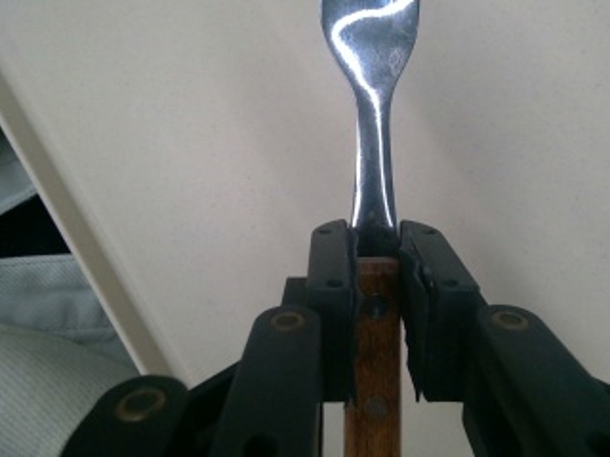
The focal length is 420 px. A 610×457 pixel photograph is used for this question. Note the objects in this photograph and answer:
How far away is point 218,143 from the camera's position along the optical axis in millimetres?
183

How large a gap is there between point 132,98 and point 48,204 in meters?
0.060

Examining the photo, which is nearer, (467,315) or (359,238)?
(467,315)

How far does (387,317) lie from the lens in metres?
0.091

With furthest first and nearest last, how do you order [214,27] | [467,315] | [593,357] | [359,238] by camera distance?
[214,27]
[593,357]
[359,238]
[467,315]

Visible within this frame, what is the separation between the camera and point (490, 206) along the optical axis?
0.525 ft

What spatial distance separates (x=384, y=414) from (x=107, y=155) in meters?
0.166

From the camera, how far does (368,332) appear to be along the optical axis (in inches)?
3.61

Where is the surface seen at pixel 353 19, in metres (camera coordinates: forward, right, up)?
(0.095, 0.011, 0.048)

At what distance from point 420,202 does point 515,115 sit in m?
0.052

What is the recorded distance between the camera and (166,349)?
0.185 m

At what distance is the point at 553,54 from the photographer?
157 millimetres

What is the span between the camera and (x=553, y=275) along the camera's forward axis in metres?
0.155

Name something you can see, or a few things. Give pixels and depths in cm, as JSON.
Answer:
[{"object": "wooden handle", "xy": [372, 362], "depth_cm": 9.1}, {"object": "tray", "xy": [551, 143], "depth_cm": 15.6}]

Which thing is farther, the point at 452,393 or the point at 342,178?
the point at 342,178

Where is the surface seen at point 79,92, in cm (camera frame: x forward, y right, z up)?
(19.8, -10.4, 6.3)

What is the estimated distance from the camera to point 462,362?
0.076 meters

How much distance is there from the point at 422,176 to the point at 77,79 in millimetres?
163
